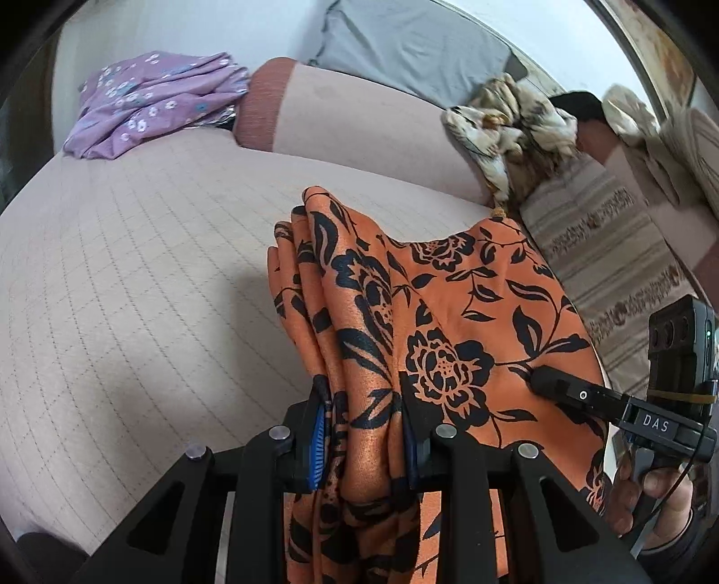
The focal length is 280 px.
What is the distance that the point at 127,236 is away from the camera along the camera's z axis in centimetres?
21.8

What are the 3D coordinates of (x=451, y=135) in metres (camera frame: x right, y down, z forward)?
(0.227, -0.422, 0.557)

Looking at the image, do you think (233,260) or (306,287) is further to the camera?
(233,260)

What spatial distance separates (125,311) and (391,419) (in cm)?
23.0

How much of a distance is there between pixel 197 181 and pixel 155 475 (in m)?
0.36

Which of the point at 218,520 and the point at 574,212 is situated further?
the point at 574,212

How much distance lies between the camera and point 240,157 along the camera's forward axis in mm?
398

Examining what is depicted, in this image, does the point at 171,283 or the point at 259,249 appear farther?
the point at 259,249

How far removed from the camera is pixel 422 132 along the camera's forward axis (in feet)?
1.76

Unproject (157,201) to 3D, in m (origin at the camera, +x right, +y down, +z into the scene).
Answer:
(-0.258, -0.136, 0.266)

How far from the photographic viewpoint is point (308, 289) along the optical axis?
0.366 ft

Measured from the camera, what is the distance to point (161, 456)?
126 mm

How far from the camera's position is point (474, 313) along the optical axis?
0.18 metres

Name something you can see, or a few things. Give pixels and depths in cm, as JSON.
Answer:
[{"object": "sofa", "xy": [135, 270], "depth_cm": 20.1}, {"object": "orange cloth", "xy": [432, 324], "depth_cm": 16.3}]

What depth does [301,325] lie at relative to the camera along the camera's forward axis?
10.9 centimetres

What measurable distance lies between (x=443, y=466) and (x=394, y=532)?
3.1cm

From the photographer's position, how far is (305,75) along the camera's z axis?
42.6 centimetres

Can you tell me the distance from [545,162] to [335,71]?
0.70 meters
